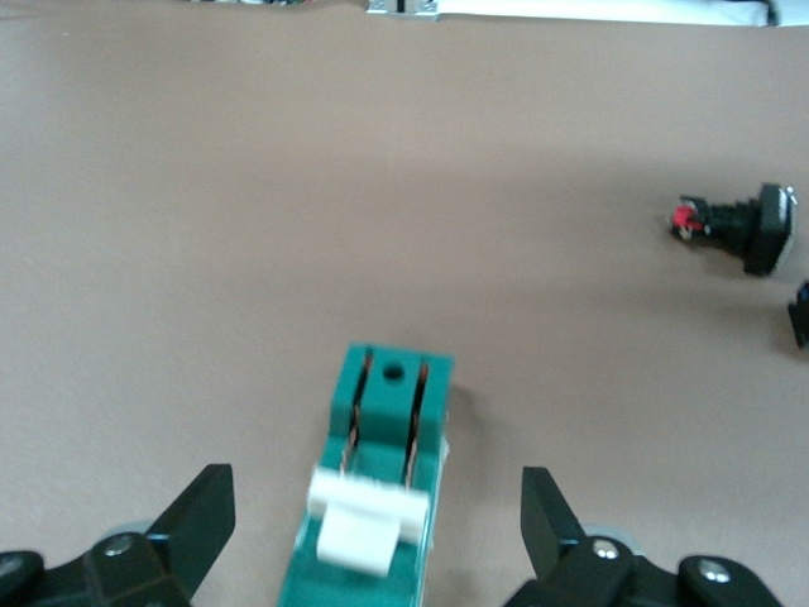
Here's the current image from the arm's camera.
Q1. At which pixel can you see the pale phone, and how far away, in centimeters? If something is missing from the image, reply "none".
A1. none

Q2. Where in the image do you see the load switch, and how far from the camera (in centimeters)? If something is missing from the image, reply "none".
A2. column 381, row 495, 15.6 centimetres

